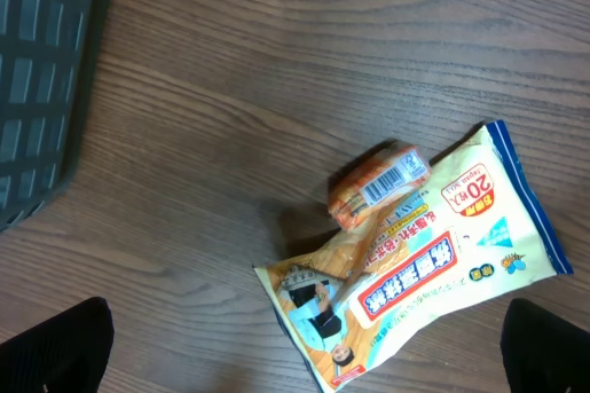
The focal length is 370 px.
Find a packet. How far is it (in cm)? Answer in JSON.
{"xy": [445, 242], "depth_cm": 27.9}
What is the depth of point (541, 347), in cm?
7.2
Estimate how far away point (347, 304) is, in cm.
26.6
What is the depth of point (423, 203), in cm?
27.2
